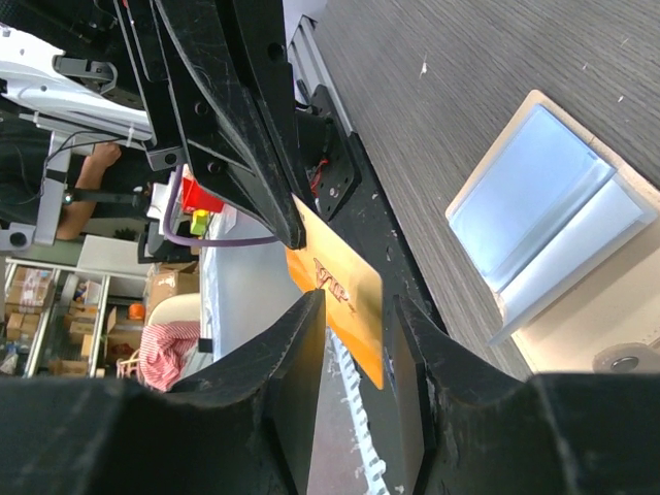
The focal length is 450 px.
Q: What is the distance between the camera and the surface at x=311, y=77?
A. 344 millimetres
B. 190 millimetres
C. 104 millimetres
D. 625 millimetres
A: D.
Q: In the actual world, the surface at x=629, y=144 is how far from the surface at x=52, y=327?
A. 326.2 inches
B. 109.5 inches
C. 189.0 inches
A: C.
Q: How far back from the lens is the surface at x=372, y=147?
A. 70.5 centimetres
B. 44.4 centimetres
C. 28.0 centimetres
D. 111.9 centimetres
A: B.
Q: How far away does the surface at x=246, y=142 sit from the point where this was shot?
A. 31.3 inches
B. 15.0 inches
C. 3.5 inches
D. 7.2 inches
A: D.
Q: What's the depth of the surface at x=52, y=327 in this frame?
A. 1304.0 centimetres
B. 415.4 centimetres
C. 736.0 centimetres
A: B.
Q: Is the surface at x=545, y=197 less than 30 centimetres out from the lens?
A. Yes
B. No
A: A.
